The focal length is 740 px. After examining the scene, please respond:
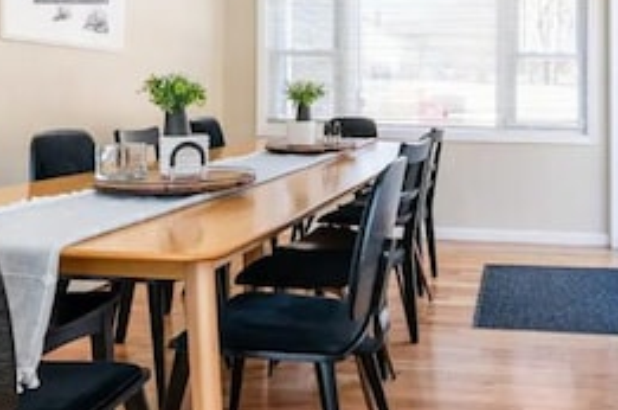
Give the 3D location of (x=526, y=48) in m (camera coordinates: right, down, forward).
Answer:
(1.61, -1.15, 5.21)

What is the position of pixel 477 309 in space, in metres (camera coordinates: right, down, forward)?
(0.86, 0.52, 3.71)

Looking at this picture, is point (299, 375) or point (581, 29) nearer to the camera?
point (299, 375)

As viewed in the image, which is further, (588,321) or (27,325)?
(588,321)

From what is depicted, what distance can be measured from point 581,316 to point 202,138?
2.19 meters

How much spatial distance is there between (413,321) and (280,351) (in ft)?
4.98

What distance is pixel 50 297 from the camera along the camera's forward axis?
1377 millimetres

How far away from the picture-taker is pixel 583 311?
3.62m

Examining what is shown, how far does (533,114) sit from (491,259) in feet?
3.98

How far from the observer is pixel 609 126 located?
500cm

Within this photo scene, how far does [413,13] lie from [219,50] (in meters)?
1.51

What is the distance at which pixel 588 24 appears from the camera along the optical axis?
16.4ft

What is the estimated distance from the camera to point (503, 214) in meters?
5.35

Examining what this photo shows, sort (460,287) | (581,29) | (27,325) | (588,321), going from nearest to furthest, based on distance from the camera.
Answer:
(27,325) → (588,321) → (460,287) → (581,29)

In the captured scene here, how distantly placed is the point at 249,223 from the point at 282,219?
81mm

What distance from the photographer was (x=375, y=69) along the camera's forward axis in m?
5.51

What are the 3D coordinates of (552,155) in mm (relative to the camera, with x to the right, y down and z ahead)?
(1787, -362, 5193)

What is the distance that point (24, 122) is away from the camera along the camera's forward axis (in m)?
3.73

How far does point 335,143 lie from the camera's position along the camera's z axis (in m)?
3.61

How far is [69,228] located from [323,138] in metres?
2.28

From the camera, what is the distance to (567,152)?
203 inches

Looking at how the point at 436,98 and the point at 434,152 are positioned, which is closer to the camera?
the point at 434,152

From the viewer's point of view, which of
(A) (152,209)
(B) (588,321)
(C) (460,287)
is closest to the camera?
(A) (152,209)
